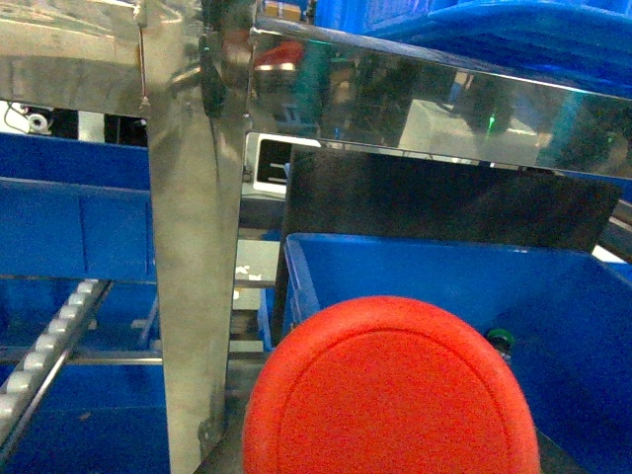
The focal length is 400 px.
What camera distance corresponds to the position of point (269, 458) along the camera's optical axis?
0.200 ft

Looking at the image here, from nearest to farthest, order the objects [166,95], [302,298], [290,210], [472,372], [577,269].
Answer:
[472,372], [166,95], [302,298], [290,210], [577,269]

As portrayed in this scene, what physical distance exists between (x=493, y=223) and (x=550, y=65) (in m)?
0.39

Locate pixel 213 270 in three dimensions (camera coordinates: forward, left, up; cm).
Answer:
(18.4, 5.1, -1.1)

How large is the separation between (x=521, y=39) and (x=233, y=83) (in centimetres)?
12.4

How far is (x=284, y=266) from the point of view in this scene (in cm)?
49.5

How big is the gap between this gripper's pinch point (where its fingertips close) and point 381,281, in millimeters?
443

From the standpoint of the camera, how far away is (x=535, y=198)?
551mm

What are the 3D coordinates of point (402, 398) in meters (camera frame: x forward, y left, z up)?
(0.072, -0.014, -0.027)

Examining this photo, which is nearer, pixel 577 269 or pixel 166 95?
pixel 166 95

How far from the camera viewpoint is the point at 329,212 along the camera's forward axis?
0.50m

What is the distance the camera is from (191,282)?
0.19 m

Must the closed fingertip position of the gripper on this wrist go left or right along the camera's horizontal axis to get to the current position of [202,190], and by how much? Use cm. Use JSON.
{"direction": "left", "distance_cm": 5.8}

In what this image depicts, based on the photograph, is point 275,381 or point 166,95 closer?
point 275,381

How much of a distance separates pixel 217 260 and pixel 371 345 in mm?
120

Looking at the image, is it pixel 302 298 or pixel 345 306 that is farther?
pixel 302 298

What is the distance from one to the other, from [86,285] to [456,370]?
713 mm

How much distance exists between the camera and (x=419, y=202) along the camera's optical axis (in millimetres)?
517

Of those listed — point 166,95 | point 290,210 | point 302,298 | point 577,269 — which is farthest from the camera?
point 577,269

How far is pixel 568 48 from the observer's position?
7.02 inches

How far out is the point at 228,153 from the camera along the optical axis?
15.2cm

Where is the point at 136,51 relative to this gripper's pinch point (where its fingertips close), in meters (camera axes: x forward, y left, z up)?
(0.027, 0.069, 0.084)

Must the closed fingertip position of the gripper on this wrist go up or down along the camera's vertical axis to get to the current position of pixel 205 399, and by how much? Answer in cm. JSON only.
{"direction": "down", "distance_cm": 6.8}

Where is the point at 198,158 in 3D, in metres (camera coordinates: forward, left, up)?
(0.153, 0.048, 0.033)

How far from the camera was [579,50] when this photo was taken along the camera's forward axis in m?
0.18

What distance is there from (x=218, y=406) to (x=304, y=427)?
192mm

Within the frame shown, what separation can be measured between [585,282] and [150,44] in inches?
25.44
